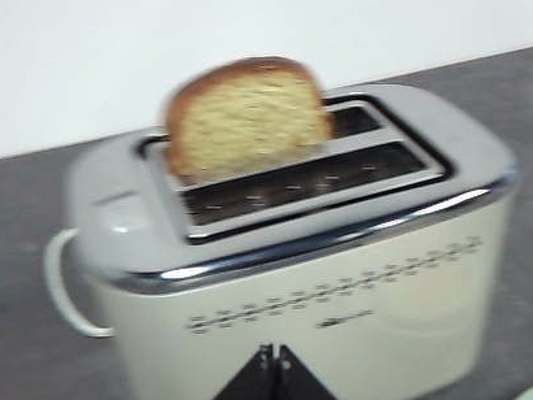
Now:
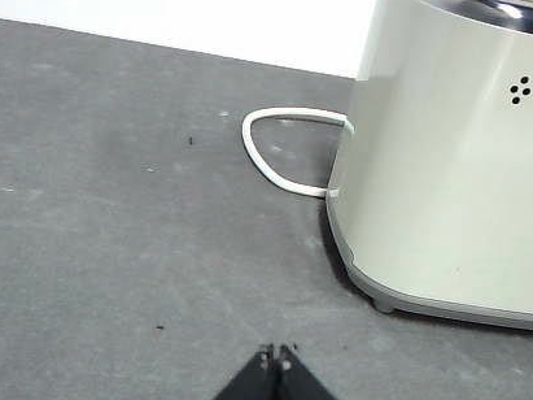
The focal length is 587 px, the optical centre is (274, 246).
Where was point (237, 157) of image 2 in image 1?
[50, 310]
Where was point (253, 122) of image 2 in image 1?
[62, 248]
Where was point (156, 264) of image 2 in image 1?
out of view
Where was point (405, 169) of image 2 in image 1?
[149, 382]
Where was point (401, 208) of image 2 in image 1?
out of view
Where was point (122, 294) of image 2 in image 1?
out of view
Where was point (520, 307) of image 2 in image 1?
out of view
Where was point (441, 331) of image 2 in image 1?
out of view
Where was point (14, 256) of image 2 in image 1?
out of view
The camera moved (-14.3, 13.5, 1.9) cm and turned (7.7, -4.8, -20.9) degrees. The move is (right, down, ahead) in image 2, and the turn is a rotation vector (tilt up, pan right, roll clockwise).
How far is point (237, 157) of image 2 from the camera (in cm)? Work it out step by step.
Match in image 1: (50, 310)
Lens distortion: small
Without the rotation = (50, 310) rotated by (-7.7, 4.8, 20.9) degrees = (79, 312)
Disparity in x = 79 - 237 = -158 px
Pixels from centre = 79 - 274 = -195 px
Depth = (focal length · move right - pixels from centre · move ahead) / disparity = (587 · (-14.3) - (-195) · 1.9) / (-158) = (-8394.1 - (-370.5)) / (-158) = -8023.6 / (-158) = 50.8 cm
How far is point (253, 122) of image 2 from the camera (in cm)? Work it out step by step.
Match in image 1: (62, 248)
Lens distortion: small
Without the rotation = (62, 248) rotated by (-7.7, 4.8, 20.9) degrees = (114, 259)
Disparity in x = 114 - 253 = -139 px
Pixels from centre = 114 - 274 = -160 px
Depth = (focal length · move right - pixels from centre · move ahead) / disparity = (587 · (-14.3) - (-160) · 1.9) / (-139) = (-8394.1 - (-304)) / (-139) = -8090.1 / (-139) = 58.2 cm
